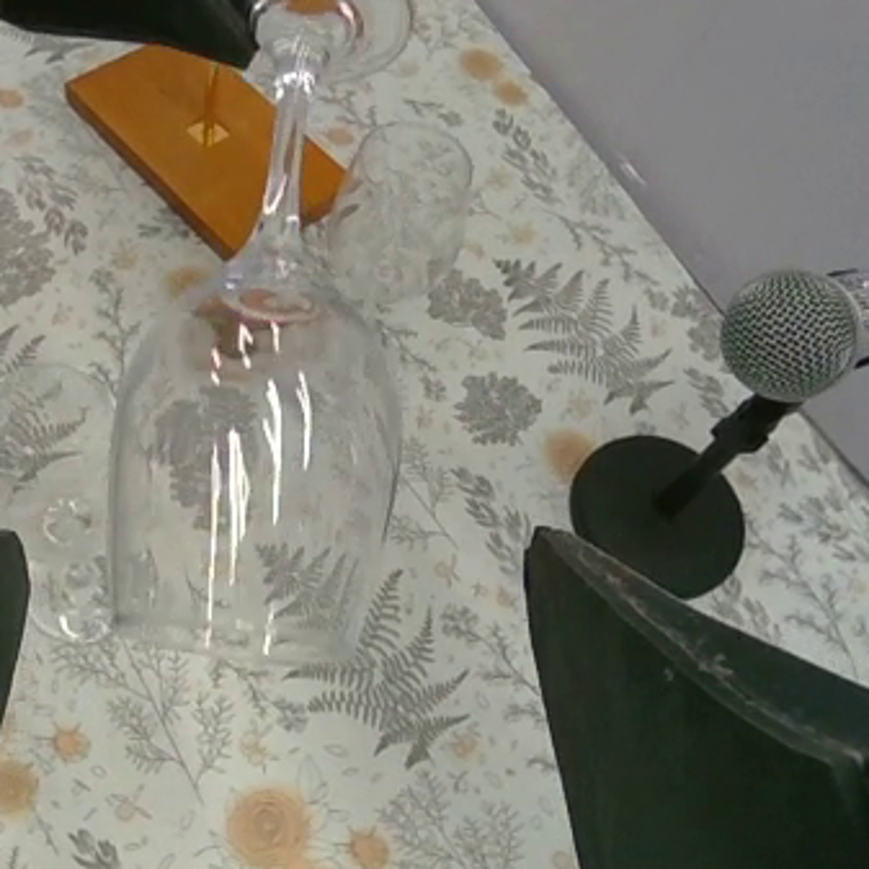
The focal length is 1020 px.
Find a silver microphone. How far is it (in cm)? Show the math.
Pixel: (803, 328)
Edge pixels: (809, 272), (861, 361)
Span in pixels = √((861 - 809)² + (361 - 272)²) = 103 px
Physical span ≈ 3.9 cm
Depth = focal length · physical span / span in pixels = 1020 · 3.9 / 103 = 38.6 cm
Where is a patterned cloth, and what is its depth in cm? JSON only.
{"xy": [217, 844], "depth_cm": 54.0}
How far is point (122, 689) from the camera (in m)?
0.576
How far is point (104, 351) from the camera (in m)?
0.691
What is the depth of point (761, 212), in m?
0.727
